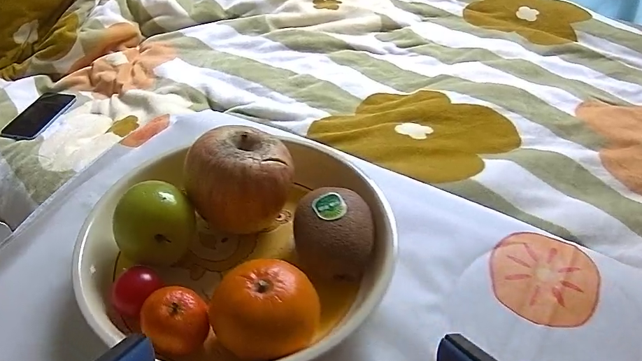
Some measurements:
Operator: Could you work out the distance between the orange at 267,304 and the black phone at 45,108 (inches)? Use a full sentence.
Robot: The Euclidean distance from the orange at 267,304 to the black phone at 45,108 measures 30.5 inches.
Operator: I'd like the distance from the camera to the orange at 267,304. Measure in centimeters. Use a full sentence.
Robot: The range from the camera to the orange at 267,304 is 25.9 centimeters.
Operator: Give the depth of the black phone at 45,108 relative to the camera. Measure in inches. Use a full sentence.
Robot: The z-distance from the camera to the black phone at 45,108 is 33.7 inches.
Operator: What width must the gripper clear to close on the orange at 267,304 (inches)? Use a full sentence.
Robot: The breadth of the orange at 267,304 is about 2.2 inches.
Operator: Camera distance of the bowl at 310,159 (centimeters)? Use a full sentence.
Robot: From the viewpoint of this photo, the bowl at 310,159 is 36.9 centimeters away.
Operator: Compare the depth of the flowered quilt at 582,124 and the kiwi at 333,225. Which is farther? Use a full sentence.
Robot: Seen from the camera, of the flowered quilt at 582,124 and the kiwi at 333,225 the further one is the flowered quilt.
